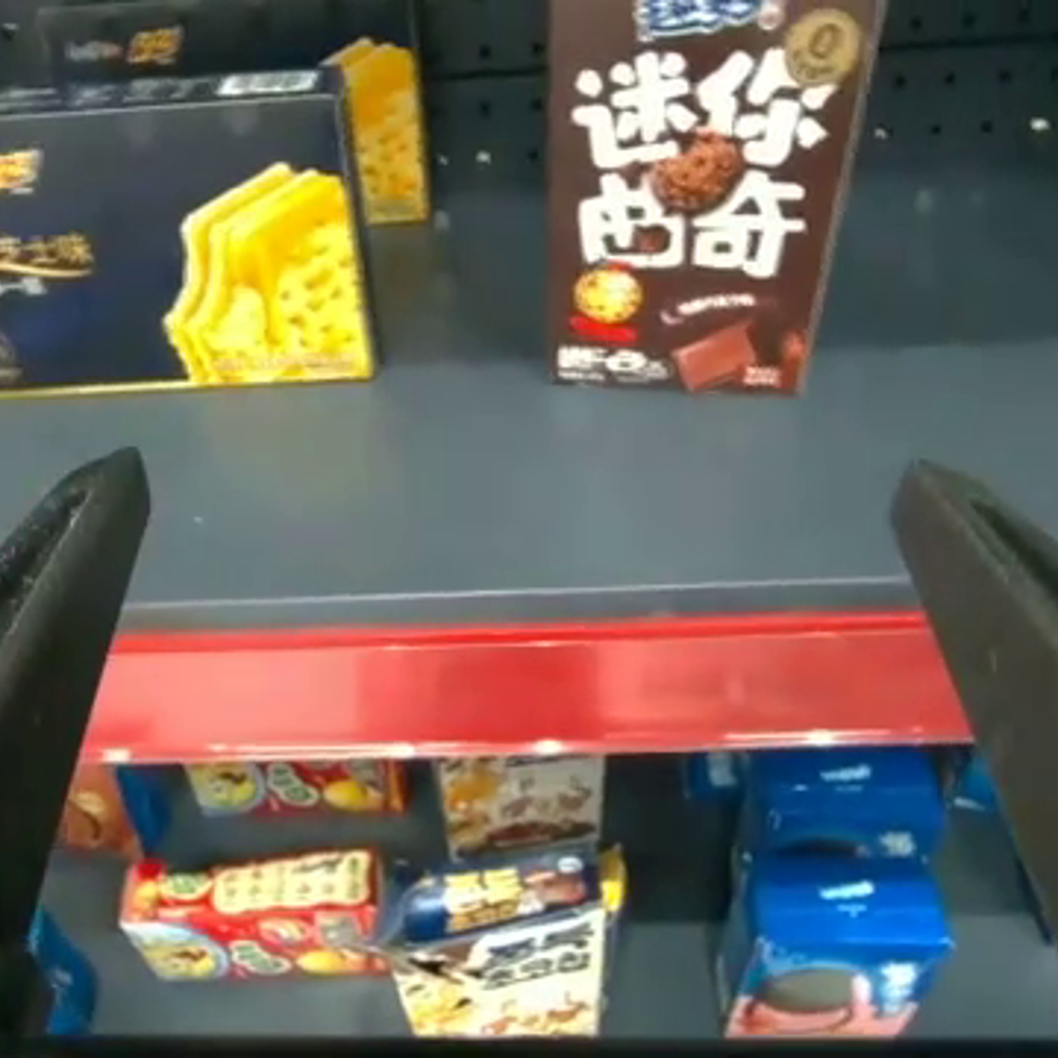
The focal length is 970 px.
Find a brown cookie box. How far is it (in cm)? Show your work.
Position in the image: (715, 180)
Edges: (551, 194), (839, 197)
Apparent span = sqrt((839 - 551)**2 + (197 - 194)**2) = 288 px
Actual span ~ 8.7 cm
Depth = focal length * actual span / apparent span = 970 * 8.7 / 288 = 29.3 cm
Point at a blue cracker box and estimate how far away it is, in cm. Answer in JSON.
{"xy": [130, 227], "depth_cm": 32.4}
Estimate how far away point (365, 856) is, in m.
0.513
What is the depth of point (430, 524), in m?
0.292
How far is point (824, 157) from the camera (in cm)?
28.3
